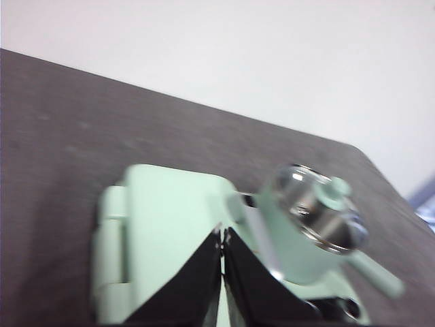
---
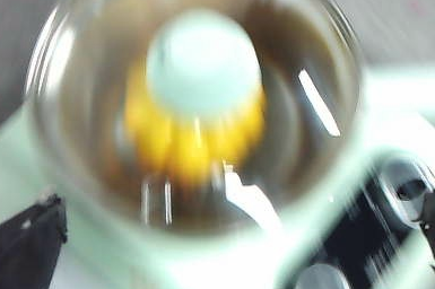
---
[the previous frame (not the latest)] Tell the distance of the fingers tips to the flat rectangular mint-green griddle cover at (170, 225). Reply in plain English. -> 0.248 m, roughly.
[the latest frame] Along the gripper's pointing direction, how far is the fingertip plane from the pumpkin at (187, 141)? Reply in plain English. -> Around 0.108 m forward.
